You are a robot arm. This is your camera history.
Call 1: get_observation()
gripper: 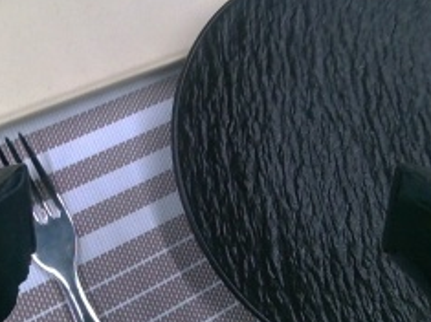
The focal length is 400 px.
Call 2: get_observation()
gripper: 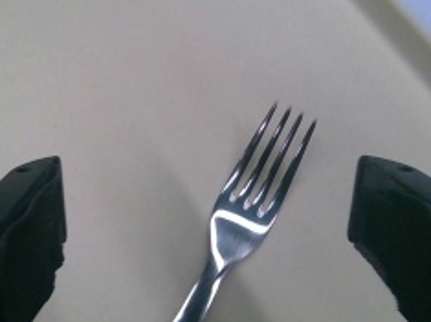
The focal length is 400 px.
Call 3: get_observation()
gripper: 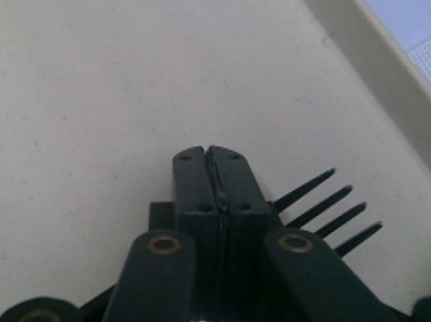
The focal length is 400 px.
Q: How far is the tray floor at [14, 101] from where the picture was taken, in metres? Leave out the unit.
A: 0.112
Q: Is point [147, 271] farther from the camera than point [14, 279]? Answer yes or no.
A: No
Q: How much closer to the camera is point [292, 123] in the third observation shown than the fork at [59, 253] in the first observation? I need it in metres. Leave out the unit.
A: 0.051
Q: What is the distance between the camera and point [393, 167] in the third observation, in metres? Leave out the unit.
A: 0.127
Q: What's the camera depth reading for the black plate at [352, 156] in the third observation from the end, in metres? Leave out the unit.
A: 0.221
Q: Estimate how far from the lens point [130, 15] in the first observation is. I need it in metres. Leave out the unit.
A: 0.212
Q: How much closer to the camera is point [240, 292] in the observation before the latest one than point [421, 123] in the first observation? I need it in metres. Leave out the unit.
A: 0.066
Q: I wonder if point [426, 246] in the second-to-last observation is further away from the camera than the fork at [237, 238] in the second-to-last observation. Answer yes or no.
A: No
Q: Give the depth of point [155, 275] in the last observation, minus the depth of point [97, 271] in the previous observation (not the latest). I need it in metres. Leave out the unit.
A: -0.105
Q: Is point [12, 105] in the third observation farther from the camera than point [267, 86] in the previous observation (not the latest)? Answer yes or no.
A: No
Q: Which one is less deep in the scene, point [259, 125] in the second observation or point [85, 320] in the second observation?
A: point [85, 320] in the second observation
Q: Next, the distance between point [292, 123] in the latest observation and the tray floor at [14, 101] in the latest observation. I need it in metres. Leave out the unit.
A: 0.084
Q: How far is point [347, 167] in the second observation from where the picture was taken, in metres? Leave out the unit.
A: 0.194
